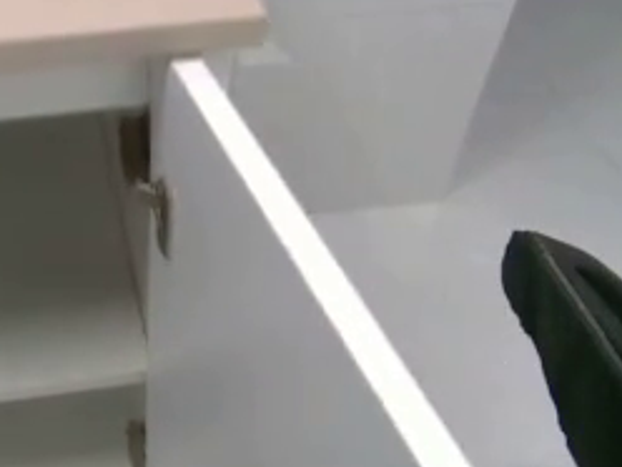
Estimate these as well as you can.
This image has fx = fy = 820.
Of pixel [46, 402] and pixel [254, 26], the more remote from the camera is pixel [46, 402].
In this image, the depth of pixel [21, 342] is roughly 67.8 centimetres.
Pixel [344, 335] sits 32.2 centimetres from the camera.
Measured in 3D, the distance from pixel [21, 342] to pixel [344, 335] is 44.6 centimetres.
Straight-line distance, pixel [254, 26] to pixel [189, 415]: 29.8 centimetres.
The distance between the lens and pixel [176, 249] is 50.8 centimetres.
Along the camera's viewing axis, pixel [392, 382] is 31.1 centimetres out.
distance from pixel [176, 249] to pixel [392, 382] is roughly 23.1 centimetres
